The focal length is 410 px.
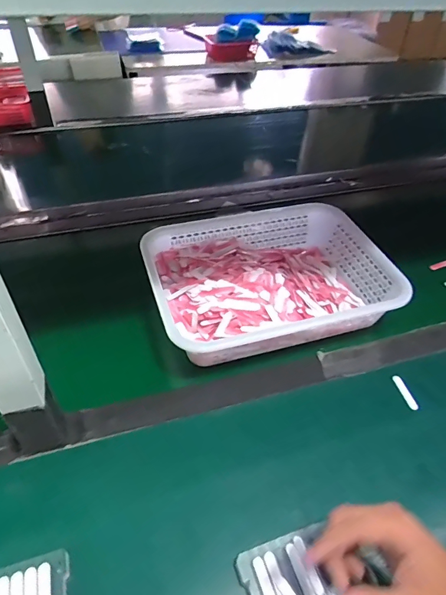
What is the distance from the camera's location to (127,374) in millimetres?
562

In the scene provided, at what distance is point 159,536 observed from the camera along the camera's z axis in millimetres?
438

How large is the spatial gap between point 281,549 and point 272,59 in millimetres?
1907

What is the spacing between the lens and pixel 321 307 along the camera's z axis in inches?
24.81

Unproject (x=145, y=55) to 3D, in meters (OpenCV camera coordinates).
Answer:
(-0.337, -1.053, 1.771)

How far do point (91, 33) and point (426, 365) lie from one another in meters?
1.961

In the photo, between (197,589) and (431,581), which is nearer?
(431,581)

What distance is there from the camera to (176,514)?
45.4 centimetres

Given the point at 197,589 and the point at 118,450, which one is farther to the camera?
the point at 118,450

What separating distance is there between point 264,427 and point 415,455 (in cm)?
19.5

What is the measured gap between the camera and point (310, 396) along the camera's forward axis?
534 millimetres

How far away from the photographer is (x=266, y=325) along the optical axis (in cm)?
55.7

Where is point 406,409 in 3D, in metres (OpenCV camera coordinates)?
(0.247, 0.151, 0.549)

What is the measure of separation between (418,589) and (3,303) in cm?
39.6

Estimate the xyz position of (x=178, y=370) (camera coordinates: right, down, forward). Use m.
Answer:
(-0.063, 0.102, 0.572)

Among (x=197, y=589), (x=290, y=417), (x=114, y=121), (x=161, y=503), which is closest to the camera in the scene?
(x=197, y=589)

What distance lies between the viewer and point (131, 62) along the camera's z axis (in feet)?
5.809

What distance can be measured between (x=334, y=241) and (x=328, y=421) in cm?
34.4

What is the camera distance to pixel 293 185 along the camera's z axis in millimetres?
939

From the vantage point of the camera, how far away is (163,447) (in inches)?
19.23

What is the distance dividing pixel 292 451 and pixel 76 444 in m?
0.260

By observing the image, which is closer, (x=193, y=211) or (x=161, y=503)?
(x=161, y=503)

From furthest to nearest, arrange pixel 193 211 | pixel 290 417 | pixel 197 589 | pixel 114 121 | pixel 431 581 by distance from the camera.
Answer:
1. pixel 114 121
2. pixel 193 211
3. pixel 290 417
4. pixel 197 589
5. pixel 431 581
